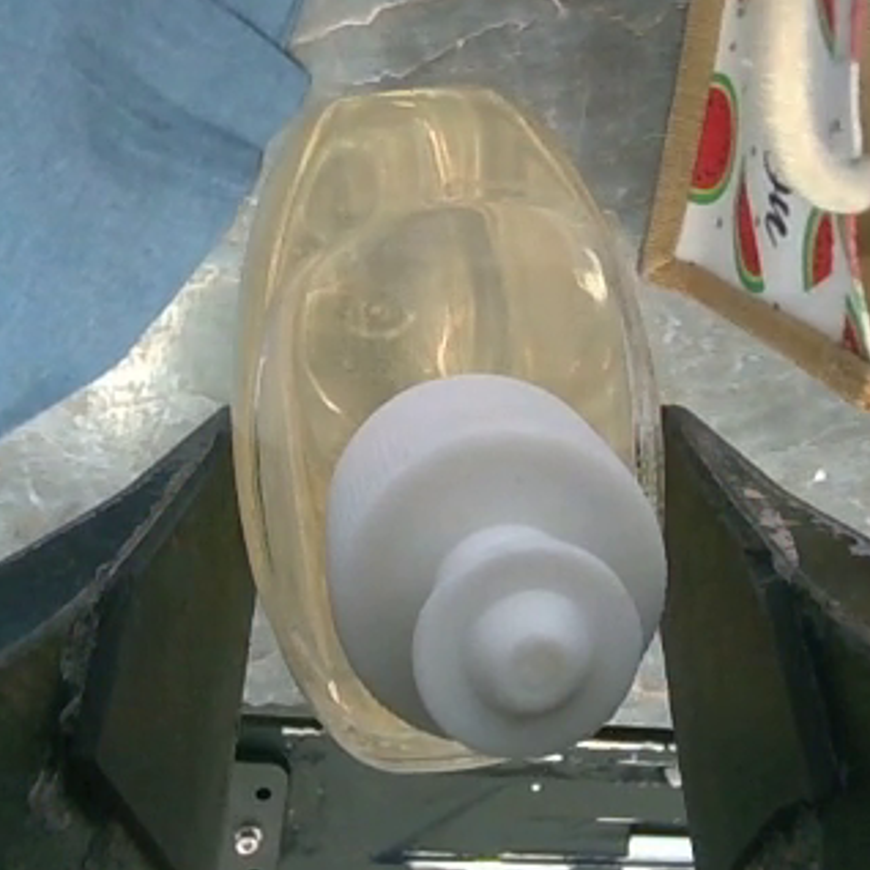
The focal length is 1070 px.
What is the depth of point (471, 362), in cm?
13.2
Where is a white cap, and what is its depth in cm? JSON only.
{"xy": [496, 540], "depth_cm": 9.7}
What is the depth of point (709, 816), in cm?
11.2
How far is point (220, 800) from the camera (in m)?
0.118
